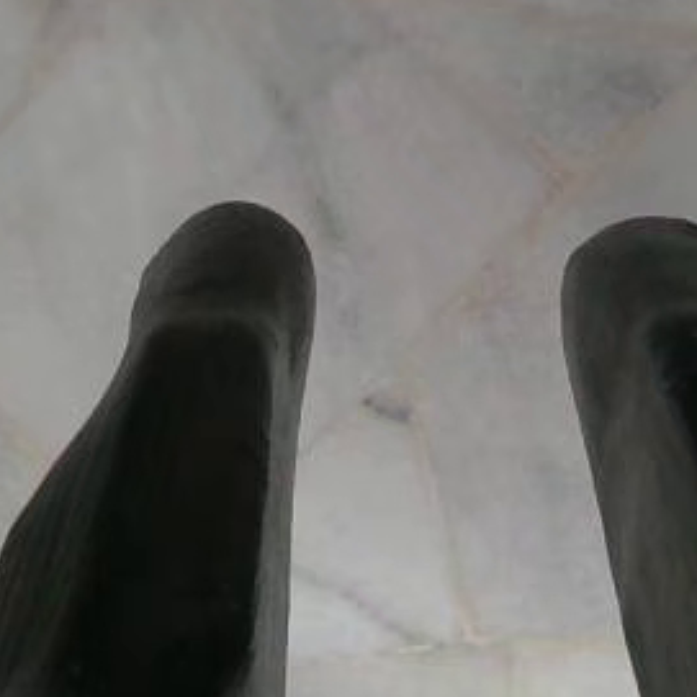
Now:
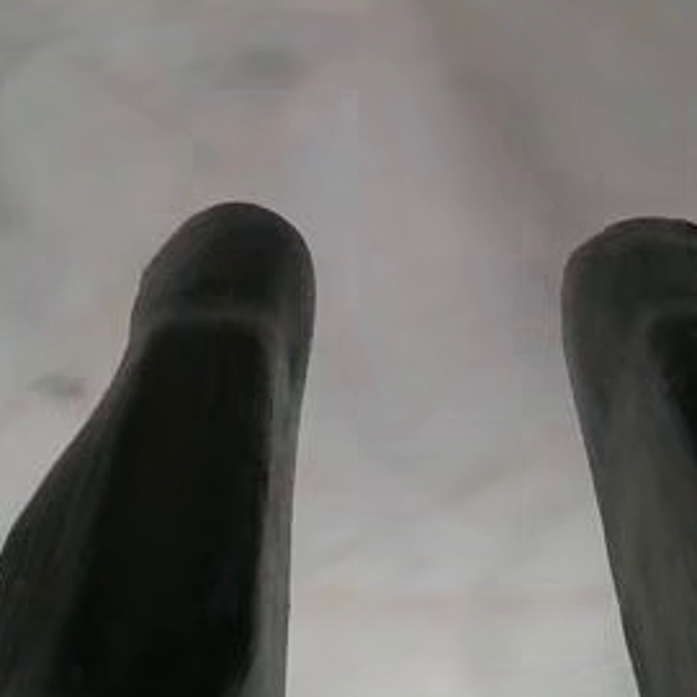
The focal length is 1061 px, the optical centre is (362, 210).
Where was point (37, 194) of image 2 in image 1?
[367, 204]
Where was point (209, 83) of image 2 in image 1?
[571, 99]
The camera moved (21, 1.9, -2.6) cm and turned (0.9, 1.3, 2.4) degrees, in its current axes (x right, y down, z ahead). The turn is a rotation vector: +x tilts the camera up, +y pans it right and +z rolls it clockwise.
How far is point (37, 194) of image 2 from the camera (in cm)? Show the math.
Match in image 1: (367, 204)
Lens distortion: small
Without the rotation = (367, 204) rotated by (-0.9, -1.3, -2.4) degrees = (343, 221)
Shift in x = 343 − 37 = 306 px
Pixels from centre = 343 − 362 = -19 px
Depth = (focal length × move right − pixels from centre × move ahead) / shift = (1061 × 21 − (-19) × (-2.6)) / 306 = (22281 − 49.4) / 306 = 22231.6 / 306 = 72.7 cm
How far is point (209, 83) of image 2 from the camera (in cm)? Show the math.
Match in image 1: (571, 99)
Lens distortion: small
Without the rotation = (571, 99) rotated by (-0.9, -1.3, -2.4) degrees = (541, 108)
Shift in x = 541 − 209 = 332 px
Pixels from centre = 541 − 362 = 179 px
Depth = (focal length × move right − pixels from centre × move ahead) / shift = (1061 × 21 − 179 × (-2.6)) / 332 = (22281 − (-465.4)) / 332 = 22746.4 / 332 = 68.5 cm
